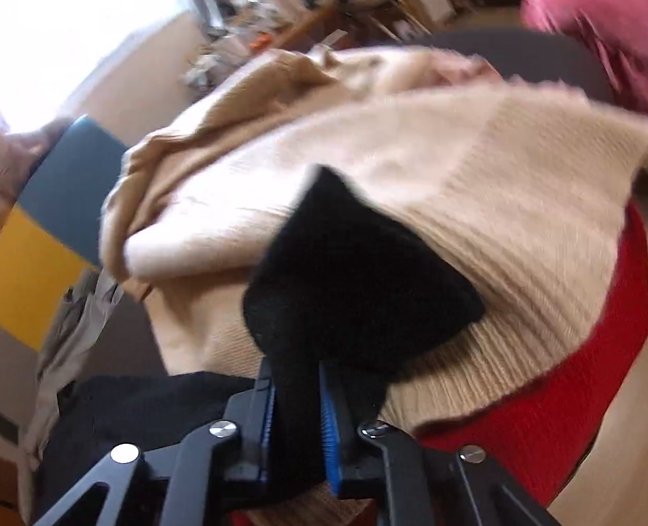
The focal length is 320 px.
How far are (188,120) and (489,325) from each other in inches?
11.32

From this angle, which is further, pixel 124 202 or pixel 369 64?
pixel 124 202

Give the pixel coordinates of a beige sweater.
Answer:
(478,166)

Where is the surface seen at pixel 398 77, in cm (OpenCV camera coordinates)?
(5.7, -13.5, 20.1)

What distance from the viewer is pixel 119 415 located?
26.5 centimetres

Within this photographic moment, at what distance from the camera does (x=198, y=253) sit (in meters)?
0.159

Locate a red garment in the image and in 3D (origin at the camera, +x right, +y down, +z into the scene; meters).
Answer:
[556,411], at (0.103, 0.061, 0.100)

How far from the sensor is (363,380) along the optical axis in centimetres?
10.0

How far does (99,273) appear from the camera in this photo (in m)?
0.810

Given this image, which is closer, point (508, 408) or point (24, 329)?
point (508, 408)

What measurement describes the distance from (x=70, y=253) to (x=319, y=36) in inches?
44.79

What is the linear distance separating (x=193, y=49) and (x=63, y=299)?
45.44 inches

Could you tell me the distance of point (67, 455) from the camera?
28.6 centimetres

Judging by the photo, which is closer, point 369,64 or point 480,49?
point 369,64

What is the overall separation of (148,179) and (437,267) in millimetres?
298

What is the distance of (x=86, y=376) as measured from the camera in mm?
398

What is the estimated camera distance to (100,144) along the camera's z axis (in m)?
0.802

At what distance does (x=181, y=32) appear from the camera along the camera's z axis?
1.050m

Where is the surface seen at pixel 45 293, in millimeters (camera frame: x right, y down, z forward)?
(-890, 84, 732)
